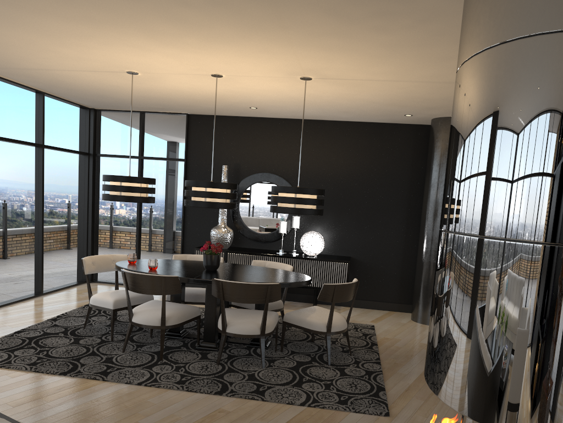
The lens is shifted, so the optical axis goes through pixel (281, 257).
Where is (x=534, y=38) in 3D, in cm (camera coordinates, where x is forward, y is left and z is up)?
(140, -73, 63)

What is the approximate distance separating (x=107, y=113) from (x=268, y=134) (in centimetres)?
258

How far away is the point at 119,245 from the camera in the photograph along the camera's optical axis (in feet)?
25.6

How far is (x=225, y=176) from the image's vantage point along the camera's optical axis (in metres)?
7.00

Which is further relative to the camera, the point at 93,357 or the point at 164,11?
the point at 93,357

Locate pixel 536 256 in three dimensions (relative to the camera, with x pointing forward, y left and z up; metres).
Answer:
(1.43, -0.75, 0.00)

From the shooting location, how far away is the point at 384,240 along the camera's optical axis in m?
7.17

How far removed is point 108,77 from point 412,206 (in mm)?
4351

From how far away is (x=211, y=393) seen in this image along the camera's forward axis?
3.81m

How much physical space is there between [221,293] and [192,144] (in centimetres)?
380

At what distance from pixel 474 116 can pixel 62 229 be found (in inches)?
266

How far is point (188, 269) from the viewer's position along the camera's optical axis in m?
5.04

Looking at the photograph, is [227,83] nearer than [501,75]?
No

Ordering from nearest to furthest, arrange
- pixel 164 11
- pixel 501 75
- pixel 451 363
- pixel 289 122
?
pixel 501 75, pixel 451 363, pixel 164 11, pixel 289 122

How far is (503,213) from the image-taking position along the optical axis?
1480mm

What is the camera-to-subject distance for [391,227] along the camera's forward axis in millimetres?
7131

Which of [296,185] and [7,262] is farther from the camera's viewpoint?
[296,185]

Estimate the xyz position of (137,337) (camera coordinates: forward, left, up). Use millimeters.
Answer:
(5072, 1502, -833)

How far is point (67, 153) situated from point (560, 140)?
7.04 meters

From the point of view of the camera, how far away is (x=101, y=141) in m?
7.63

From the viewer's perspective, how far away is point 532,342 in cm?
145

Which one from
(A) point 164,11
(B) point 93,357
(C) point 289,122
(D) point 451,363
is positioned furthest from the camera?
(C) point 289,122

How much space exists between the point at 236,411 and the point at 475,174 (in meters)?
2.60
